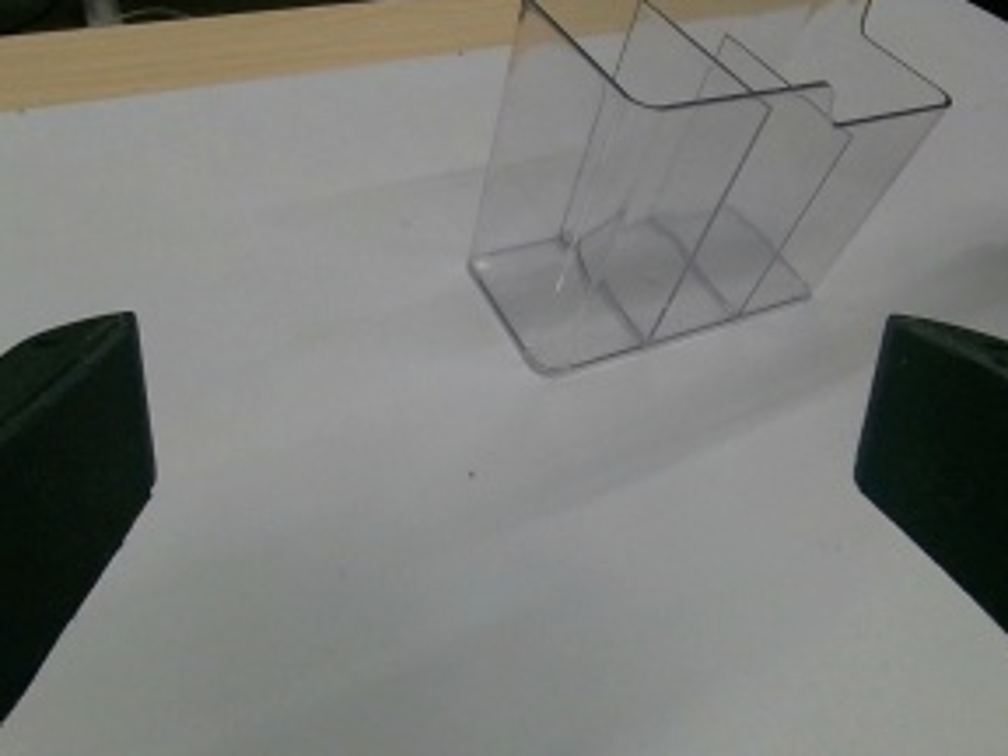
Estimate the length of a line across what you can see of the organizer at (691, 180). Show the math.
Real size ≈ 13.4 cm
Edges: (485, 185), (911, 154)
Apparent size = sqrt((911 - 485)^2 + (185 - 154)^2) = 427 px
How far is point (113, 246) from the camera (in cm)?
26.0
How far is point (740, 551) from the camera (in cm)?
21.6
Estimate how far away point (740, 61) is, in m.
0.251
